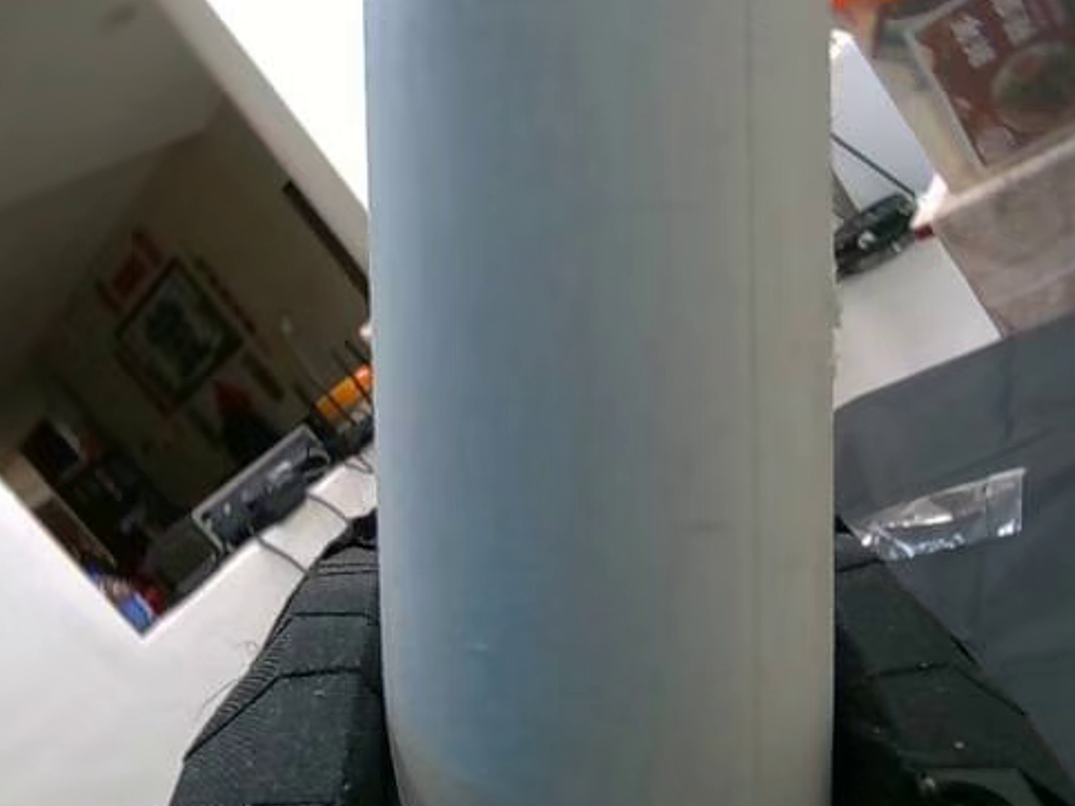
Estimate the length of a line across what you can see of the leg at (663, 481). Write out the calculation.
Physical span ≈ 3.2 cm
Endpoints: (380, 488), (831, 477)
Apparent span = √((831 - 380)² + (488 - 477)²) = 451 px
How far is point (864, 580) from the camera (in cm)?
7.6
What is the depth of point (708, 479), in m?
0.058
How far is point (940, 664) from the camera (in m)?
0.067
